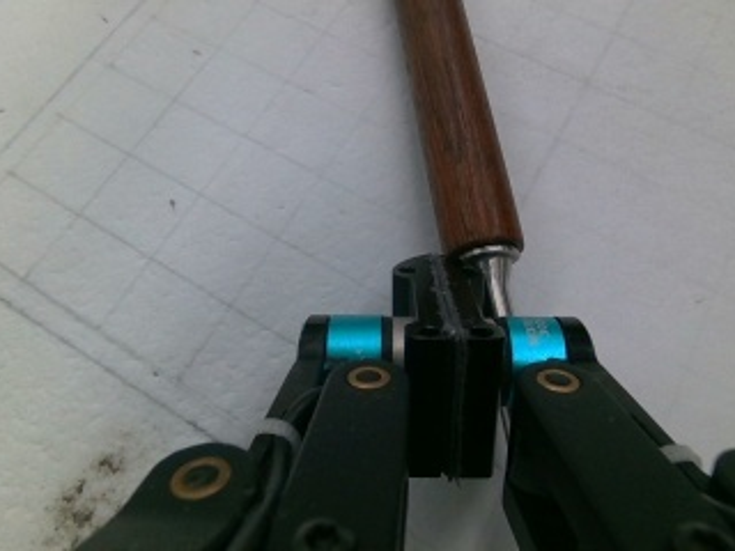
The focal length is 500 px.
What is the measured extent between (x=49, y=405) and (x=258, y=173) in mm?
70

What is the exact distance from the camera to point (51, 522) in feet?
0.34

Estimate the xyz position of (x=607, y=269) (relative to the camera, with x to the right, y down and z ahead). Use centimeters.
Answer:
(5.6, -0.1, 11.4)

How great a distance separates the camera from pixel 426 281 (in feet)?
0.29

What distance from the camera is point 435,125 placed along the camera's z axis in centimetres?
9.8

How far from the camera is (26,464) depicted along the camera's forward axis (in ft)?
0.35

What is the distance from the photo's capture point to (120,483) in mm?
105

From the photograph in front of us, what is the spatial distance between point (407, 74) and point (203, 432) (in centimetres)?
9.8

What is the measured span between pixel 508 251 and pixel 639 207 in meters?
0.05

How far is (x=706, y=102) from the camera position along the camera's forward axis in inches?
5.00

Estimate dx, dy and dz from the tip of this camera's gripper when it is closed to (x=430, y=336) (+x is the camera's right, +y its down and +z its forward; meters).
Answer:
(-0.004, 0.002, -0.035)

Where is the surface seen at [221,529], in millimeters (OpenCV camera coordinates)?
(-14, 25, 49)

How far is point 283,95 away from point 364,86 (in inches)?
0.85

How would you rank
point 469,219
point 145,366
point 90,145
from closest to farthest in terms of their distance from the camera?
point 469,219 → point 145,366 → point 90,145

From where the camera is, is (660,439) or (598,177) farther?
(598,177)

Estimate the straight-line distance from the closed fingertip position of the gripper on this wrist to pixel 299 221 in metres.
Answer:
0.04

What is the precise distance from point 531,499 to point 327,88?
110 millimetres

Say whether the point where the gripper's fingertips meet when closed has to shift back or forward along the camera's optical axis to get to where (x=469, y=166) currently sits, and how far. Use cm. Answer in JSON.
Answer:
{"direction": "back", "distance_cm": 2.1}

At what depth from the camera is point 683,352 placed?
0.349 ft

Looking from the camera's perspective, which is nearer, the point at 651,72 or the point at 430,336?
the point at 430,336

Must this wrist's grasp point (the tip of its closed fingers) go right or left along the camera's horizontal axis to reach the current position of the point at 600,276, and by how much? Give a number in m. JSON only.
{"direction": "right", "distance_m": 0.040}

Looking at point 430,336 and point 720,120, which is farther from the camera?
point 720,120

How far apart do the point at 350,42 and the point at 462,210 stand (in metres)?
0.07

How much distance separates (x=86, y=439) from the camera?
108 mm

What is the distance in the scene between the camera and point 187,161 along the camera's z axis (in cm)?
12.9

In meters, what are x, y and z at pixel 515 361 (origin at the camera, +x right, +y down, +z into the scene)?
(0.023, 0.013, 0.077)

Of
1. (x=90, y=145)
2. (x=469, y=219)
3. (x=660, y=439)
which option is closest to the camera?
(x=660, y=439)
